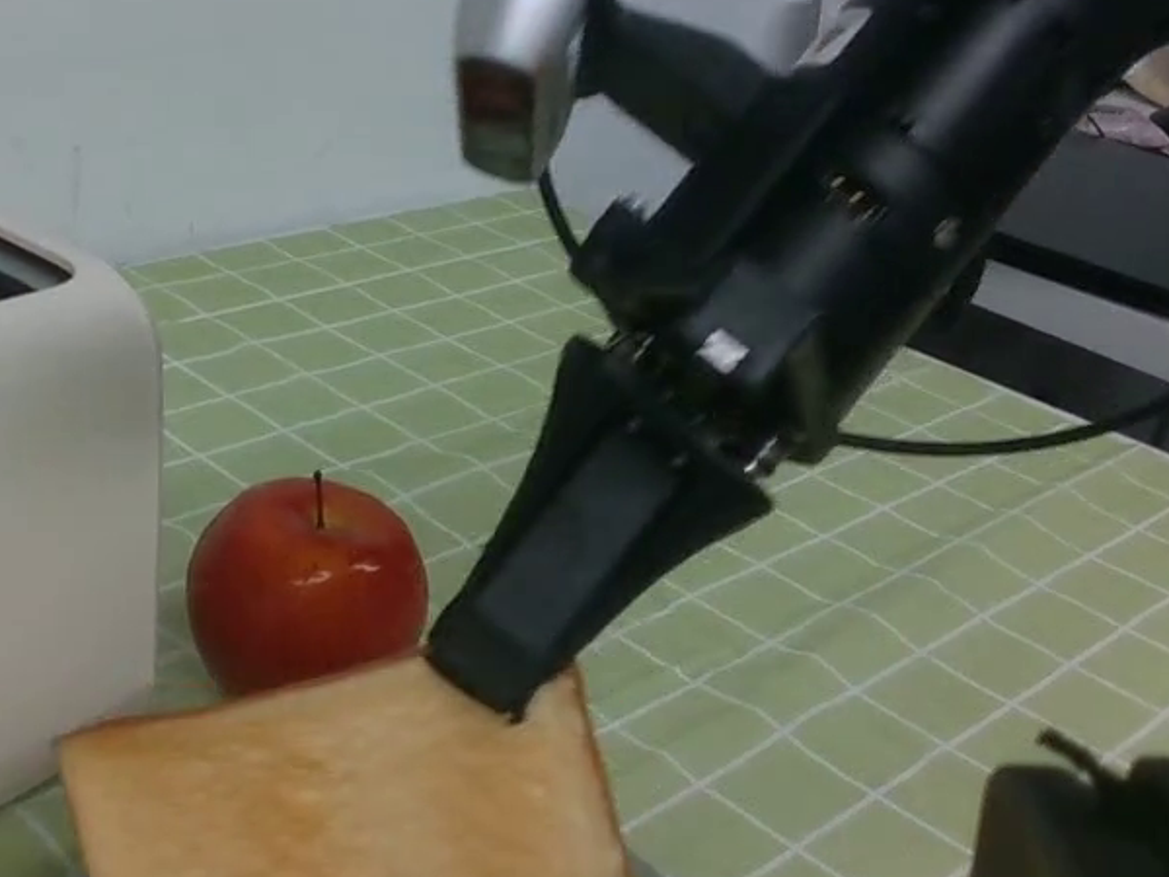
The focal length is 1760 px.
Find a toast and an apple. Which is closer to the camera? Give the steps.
Toast: pixel (353, 854), depth ≈ 39.2 cm
Apple: pixel (301, 571), depth ≈ 55.8 cm
Compare the depths: 39.2 < 55.8
Answer: toast
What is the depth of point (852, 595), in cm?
74.0
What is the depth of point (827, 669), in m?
0.68
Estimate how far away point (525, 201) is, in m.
1.17
